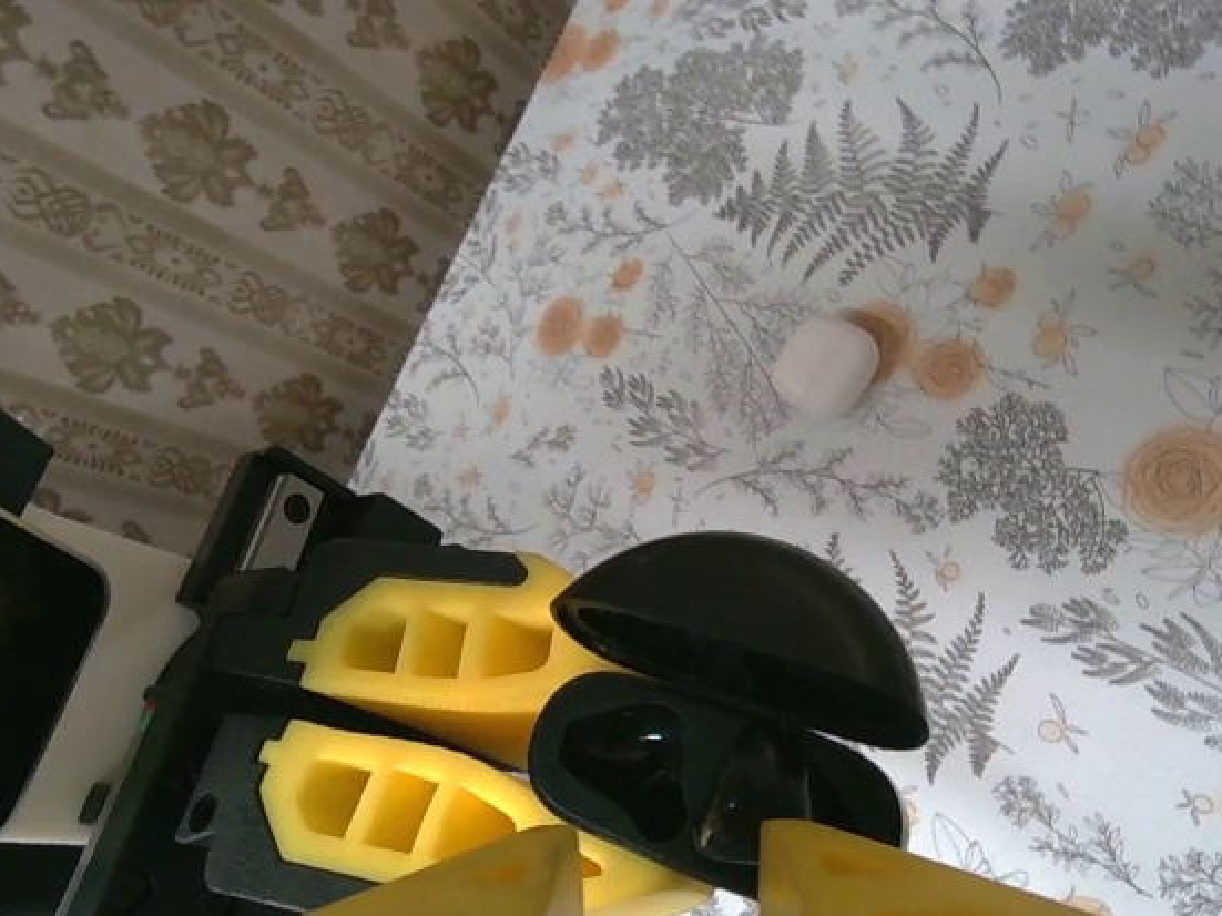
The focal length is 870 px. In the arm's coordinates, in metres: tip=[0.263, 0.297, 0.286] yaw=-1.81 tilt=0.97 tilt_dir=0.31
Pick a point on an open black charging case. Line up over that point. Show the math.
Open black charging case: pixel (659, 766)
Where the gripper would land: (731, 858)
Error right in the picture ≈ -0.011 m
Error up in the picture ≈ 0.012 m
Picture right, in the arm's axes = (cos(yaw), sin(yaw)) = (cos(-1.81), sin(-1.81)) = (-0.237, -0.972)
Picture up, in the arm's axes = (-sin(yaw), cos(yaw)) = (0.972, -0.237)
Move = error right · picture right + error up · picture up = -0.011 · (-0.237, -0.972) + 0.012 · (0.972, -0.237) = (0.014, 0.008) m
Target = tip + move = (0.263, 0.297) + (0.014, 0.008) = (0.277, 0.305) m
Distance to move = √(0.014² + 0.008²) = 0.016 m
Lined up before moving (within 0.02 m)? 0.016 < 0.02, so yes
